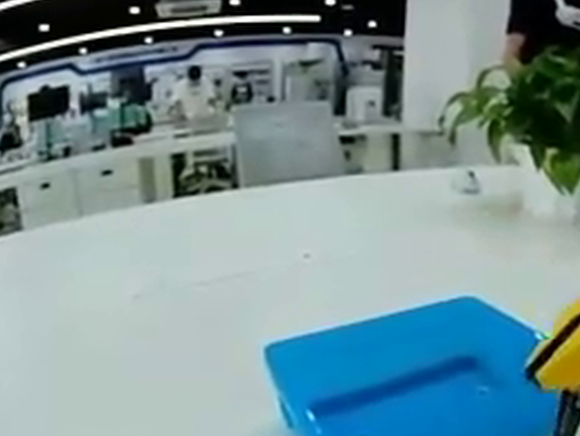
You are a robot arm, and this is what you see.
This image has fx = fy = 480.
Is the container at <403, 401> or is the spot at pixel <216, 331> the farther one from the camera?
The more distant is the spot at pixel <216, 331>.
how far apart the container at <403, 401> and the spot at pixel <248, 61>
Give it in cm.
My estimate is 513.2cm.
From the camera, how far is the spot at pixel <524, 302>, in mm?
It's about 432mm away.
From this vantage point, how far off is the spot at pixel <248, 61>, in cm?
506.0cm.
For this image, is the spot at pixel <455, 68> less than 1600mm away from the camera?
no
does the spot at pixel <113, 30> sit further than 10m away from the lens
no
